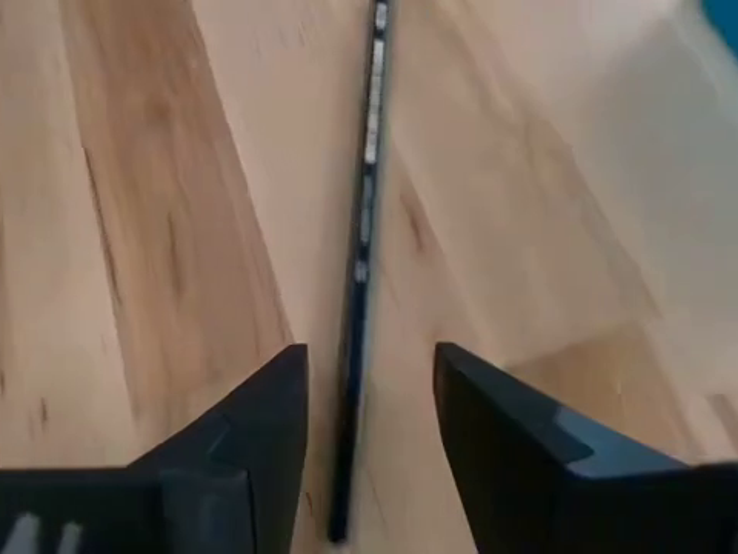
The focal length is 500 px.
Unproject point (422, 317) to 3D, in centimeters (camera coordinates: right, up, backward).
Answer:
(1.3, -1.0, -12.6)

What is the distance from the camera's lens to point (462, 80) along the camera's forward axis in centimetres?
14.7

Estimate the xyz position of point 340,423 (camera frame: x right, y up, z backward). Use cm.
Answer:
(-0.7, -3.5, -11.9)

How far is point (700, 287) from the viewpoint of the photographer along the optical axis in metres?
0.129

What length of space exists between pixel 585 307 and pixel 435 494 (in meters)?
0.058

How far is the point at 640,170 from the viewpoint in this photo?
13.8 cm

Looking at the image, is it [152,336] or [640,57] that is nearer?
[152,336]

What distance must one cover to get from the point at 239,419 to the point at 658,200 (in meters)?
0.122

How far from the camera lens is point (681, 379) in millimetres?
122

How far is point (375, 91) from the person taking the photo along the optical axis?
14.5cm

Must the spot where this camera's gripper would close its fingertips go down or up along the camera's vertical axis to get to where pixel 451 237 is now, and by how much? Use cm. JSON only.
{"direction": "up", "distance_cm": 2.9}

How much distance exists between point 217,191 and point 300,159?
2.5 centimetres

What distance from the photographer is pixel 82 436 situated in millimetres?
117

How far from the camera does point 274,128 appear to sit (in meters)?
0.142

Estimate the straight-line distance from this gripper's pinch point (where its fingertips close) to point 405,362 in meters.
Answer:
0.015

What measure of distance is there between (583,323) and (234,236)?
0.092 meters

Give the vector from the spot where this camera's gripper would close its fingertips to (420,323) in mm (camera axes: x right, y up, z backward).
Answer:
(11, 7, -16)

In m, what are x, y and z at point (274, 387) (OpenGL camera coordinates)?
(-0.016, -0.018, -0.080)

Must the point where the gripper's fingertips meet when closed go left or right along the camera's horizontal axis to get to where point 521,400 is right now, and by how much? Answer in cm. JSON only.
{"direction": "right", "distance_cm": 2.1}

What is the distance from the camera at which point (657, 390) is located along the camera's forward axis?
0.399ft

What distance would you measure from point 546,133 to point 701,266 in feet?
0.169

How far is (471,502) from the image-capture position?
8.7 cm

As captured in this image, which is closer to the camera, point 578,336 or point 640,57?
point 578,336

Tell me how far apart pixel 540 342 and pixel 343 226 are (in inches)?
2.25

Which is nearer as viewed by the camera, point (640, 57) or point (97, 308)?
point (97, 308)
